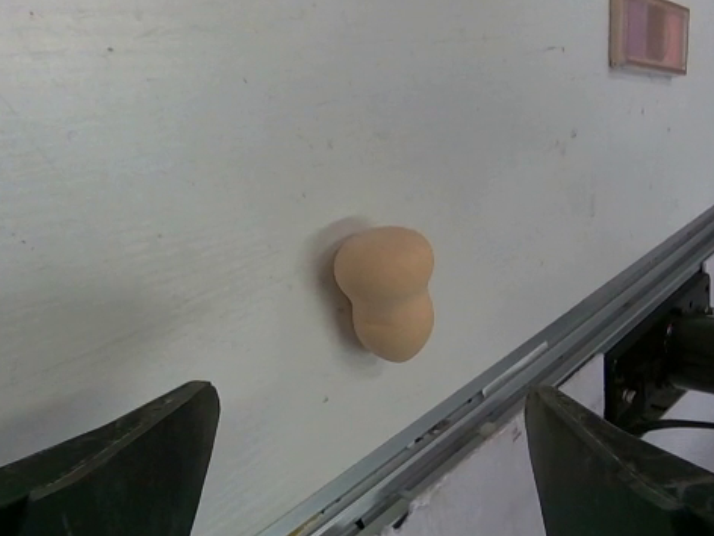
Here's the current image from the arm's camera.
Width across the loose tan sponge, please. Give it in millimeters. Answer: 34 mm
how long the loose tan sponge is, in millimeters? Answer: 53 mm
